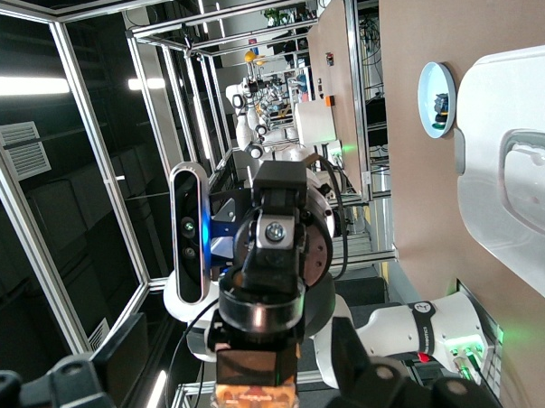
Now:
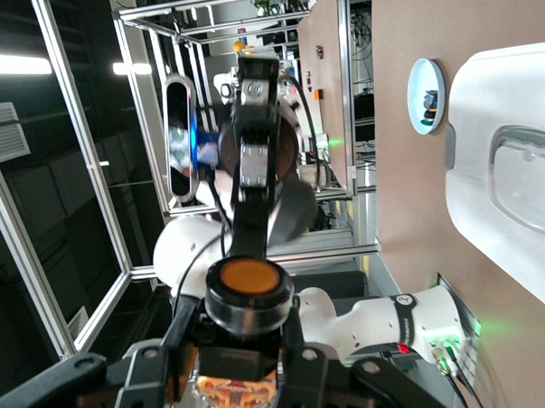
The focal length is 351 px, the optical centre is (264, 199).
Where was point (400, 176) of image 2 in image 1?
[415, 181]
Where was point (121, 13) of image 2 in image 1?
[134, 32]
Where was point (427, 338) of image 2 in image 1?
[447, 347]
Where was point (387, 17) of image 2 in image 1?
[394, 22]
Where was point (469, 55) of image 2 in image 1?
[477, 57]
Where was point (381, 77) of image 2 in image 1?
[391, 82]
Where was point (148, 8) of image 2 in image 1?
[160, 25]
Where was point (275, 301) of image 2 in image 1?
moved
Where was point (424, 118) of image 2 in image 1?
[435, 122]
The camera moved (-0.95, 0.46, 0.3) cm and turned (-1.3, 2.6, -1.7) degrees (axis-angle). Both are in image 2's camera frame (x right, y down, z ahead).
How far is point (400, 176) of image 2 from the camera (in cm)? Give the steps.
Match in image 1: (415, 181)
Lens distortion: small
Corrected for the turn = (415, 181) rotated by (1.3, -2.6, 1.7) degrees = (397, 178)
Parallax in x = 397 - 400 = -3 px, too small to triangulate
Depth ~ 115.8 cm
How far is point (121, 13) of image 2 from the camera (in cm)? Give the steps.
Match in image 1: (134, 32)
Lens distortion: small
Corrected for the turn = (134, 32) rotated by (1.3, -2.6, 1.7) degrees = (119, 15)
Parallax in x = 119 - 121 = -2 px, too small to triangulate
Depth ~ 187.8 cm
